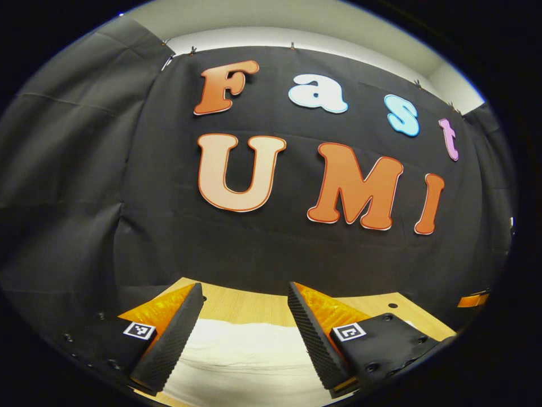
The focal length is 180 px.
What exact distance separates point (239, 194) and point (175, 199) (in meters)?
0.285

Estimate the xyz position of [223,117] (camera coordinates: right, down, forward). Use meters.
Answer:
(-0.179, -0.390, 0.630)

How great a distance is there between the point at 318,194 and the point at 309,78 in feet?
1.904

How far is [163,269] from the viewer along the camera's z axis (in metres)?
0.681

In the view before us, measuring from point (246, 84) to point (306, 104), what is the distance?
27.1 cm

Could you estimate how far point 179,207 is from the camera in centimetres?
69.0

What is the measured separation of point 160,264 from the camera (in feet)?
2.217

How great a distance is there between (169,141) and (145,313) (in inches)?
30.49

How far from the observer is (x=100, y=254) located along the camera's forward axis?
44.3 cm

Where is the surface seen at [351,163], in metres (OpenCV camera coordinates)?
(0.306, -0.171, 0.620)

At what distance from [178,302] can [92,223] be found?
0.692 meters

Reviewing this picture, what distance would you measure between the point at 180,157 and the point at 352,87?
2.746ft

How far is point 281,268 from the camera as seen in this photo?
714 mm

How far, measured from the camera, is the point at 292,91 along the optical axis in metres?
0.605

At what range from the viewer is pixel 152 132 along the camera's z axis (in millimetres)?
597

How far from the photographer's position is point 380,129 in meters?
0.609

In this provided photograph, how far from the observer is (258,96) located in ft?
2.019

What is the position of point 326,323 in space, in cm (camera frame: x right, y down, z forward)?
(3.6, 7.8, 8.0)
